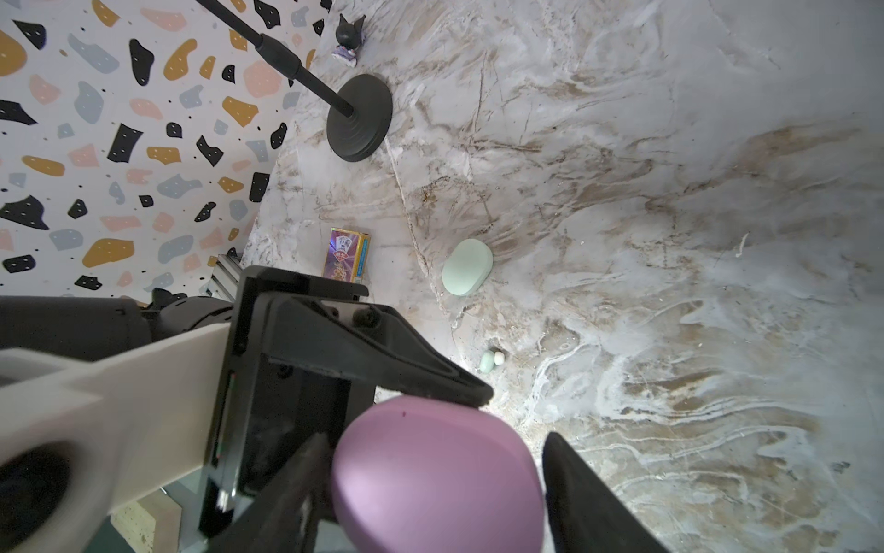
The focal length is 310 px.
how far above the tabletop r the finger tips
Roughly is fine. about 230 mm
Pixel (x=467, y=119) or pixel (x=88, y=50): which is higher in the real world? pixel (x=88, y=50)
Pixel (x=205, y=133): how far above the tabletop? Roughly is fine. about 83 mm
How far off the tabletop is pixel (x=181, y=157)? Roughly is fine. about 103 mm
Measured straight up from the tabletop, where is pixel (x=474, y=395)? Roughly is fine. about 223 mm
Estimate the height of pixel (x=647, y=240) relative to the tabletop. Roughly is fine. about 0 mm
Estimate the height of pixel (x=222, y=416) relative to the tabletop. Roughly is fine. about 252 mm
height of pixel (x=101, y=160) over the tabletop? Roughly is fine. about 186 mm
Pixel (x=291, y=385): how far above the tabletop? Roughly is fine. about 238 mm
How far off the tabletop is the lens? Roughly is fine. about 317 mm
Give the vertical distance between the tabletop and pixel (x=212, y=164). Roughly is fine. about 60 mm
